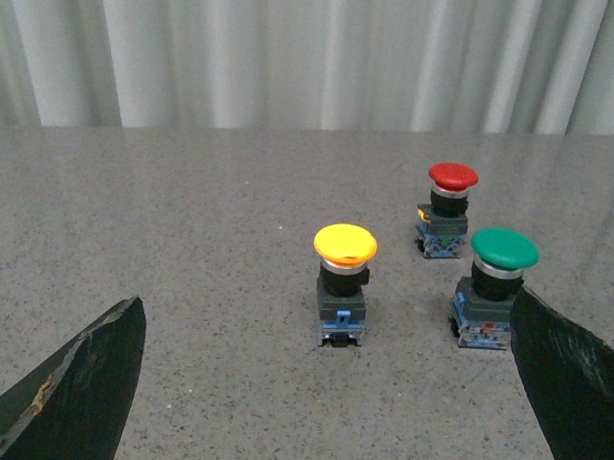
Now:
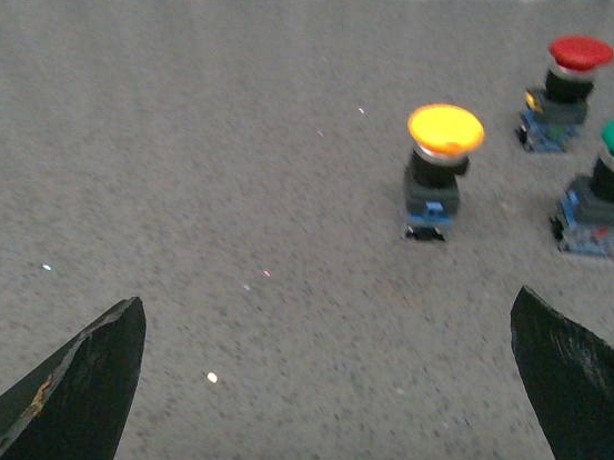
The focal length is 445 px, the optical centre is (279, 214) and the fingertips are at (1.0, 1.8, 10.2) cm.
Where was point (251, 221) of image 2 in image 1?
[175, 338]
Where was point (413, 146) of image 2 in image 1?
[320, 260]
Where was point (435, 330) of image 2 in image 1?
[353, 434]
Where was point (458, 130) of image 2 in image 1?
[354, 245]
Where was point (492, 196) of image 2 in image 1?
[398, 300]
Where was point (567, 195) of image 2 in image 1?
[457, 296]
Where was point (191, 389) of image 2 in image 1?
out of view
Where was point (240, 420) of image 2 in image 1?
out of view
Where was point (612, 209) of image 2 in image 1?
[491, 306]
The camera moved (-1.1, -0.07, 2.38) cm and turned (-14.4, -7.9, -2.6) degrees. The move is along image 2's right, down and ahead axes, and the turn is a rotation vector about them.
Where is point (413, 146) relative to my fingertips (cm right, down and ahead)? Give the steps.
Match in image 1: (320, 260)
Lens distortion: small
Without the rotation = (320, 260) rotated by (14.4, 7.9, 2.6) degrees = (384, 150)
Disparity in x = 384 − 413 = -29 px
Pixels from centre = 384 − 279 = 105 px
Depth = (focal length × move right − pixels from centre × move ahead) ÷ disparity = (445 × (-1.1) − 105 × 2.38) ÷ (-29) = (-489.5 − 249.9) ÷ (-29) = -739.4 ÷ (-29) = 25.5 cm
Right of the camera = (x − centre x) × depth ÷ focal length = (413 − 279) × 25.5 ÷ 445 = 7.7 cm
Down from the camera = (y − centre y) × depth ÷ focal length = (146 − 214) × 25.5 ÷ 445 = -3.9 cm
Offset = (right, down, depth) − fingertips = (7.7, -3.9, 25.5) − (1.0, 1.8, 10.2) = (6.7, -5.7, 15.3) cm
Would closing now pinch that exact spot? no
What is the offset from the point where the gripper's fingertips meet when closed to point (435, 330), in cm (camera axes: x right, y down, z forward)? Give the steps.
Match in image 1: (353, 434)
Lens distortion: small
Without the rotation = (353, 434) rotated by (14.4, 7.9, 2.6) degrees = (402, 316)
Disparity in x = 402 − 435 = -33 px
Pixels from centre = 402 − 279 = 123 px
Depth = (focal length × move right − pixels from centre × move ahead) ÷ disparity = (445 × (-1.1) − 123 × 2.38) ÷ (-33) = (-489.5 − 292.74) ÷ (-33) = -782.24 ÷ (-33) = 23.7 cm
Right of the camera = (x − centre x) × depth ÷ focal length = (435 − 279) × 23.7 ÷ 445 = 8.3 cm
Down from the camera = (y − centre y) × depth ÷ focal length = (330 − 214) × 23.7 ÷ 445 = 6.2 cm
Offset = (right, down, depth) − fingertips = (8.3, 6.2, 23.7) − (1.0, 1.8, 10.2) = (7.3, 4.4, 13.5) cm
Would closing now pinch that exact spot? no
